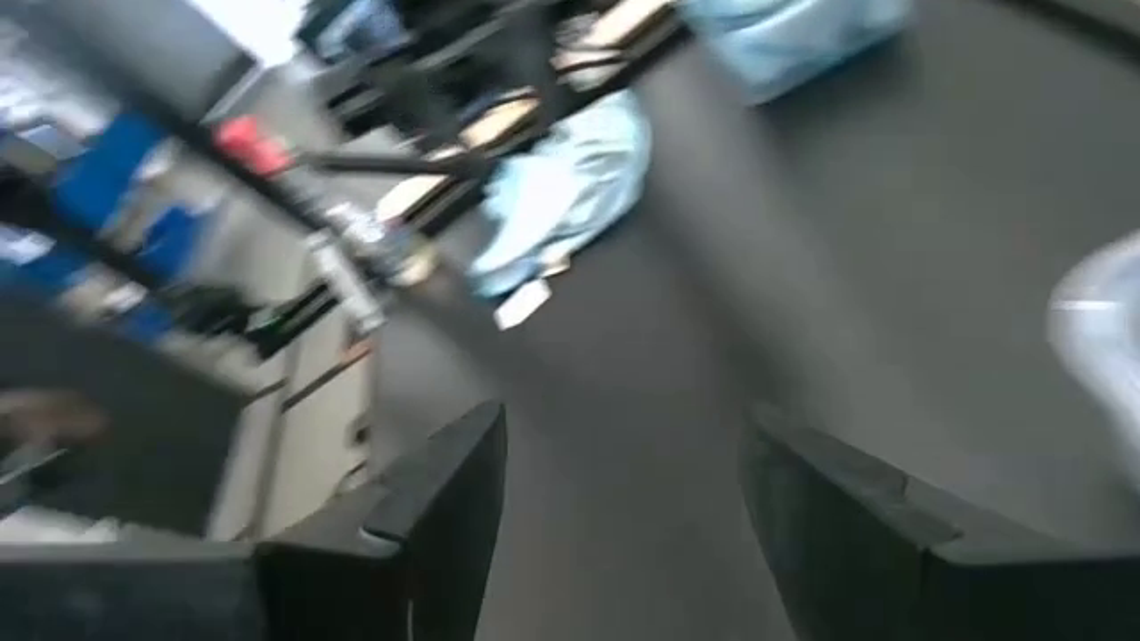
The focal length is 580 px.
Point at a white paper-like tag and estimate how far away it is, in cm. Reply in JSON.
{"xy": [531, 294], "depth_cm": 61.6}
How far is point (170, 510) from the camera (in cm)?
237.1
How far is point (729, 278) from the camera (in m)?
0.474
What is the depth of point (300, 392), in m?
2.703
